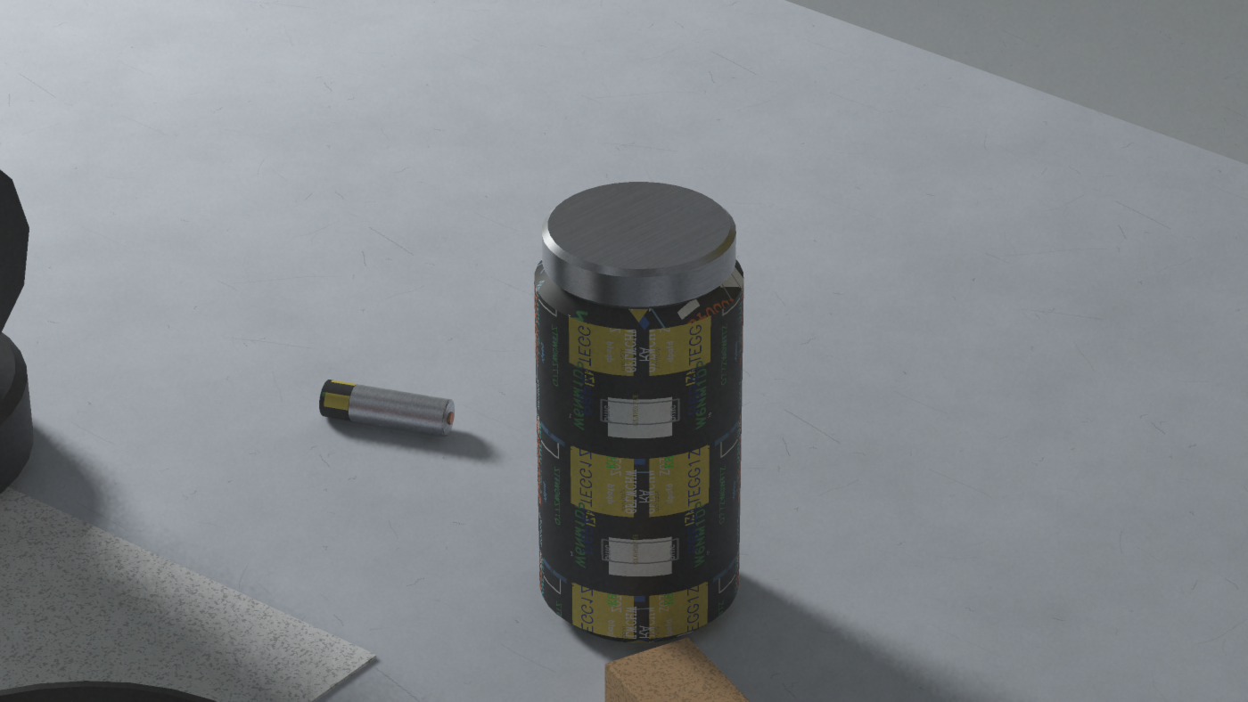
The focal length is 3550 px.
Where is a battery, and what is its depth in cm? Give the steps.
Location: (387, 407)
Endpoints: (320, 397), (453, 418)
Span in the image = √((453 − 320)² + (418 − 397)²) = 135 px
Actual span ≈ 5.2 cm
Distance from the camera = focal length × actual span ÷ span in the image = 3550 × 5.2 ÷ 135 = 136.7 cm
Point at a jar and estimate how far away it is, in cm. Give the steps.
Location: (638, 411)
Endpoints: (639, 182), (639, 642)
Span in the image = 642 − 182 = 460 px
Actual span ≈ 15.8 cm
Distance from the camera = focal length × actual span ÷ span in the image = 3550 × 15.8 ÷ 460 = 121.9 cm
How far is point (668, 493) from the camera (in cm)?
118.9
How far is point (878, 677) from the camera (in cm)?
120.8
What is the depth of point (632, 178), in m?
1.52
